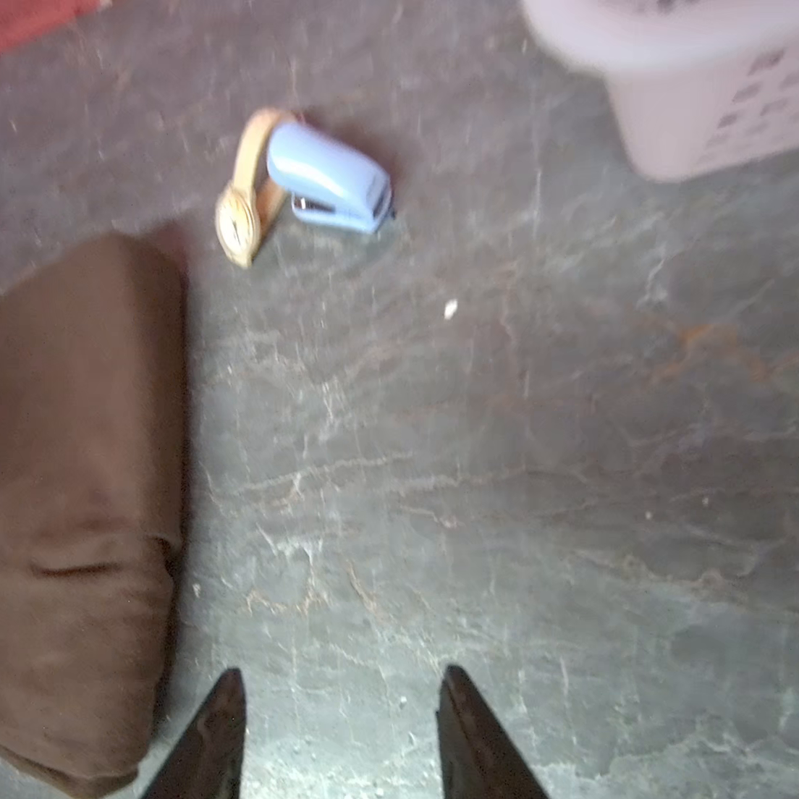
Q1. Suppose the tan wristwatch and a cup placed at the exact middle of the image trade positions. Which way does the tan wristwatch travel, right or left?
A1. Right

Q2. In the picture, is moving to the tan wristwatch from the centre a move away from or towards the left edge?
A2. Towards

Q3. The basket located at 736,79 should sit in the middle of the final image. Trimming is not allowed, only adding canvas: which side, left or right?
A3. Right

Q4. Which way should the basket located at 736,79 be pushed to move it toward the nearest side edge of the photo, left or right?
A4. Right

